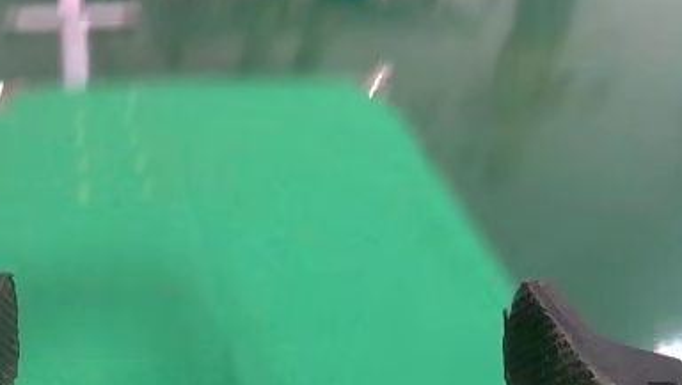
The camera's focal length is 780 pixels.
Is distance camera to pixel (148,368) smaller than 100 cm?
yes
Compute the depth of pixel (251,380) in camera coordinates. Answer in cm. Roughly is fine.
roughly 75 cm
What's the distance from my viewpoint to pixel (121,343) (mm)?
roughly 777 mm
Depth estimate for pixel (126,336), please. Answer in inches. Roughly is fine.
roughly 31 in
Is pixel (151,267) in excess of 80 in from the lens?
no
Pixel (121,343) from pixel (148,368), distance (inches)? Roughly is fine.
roughly 2 in
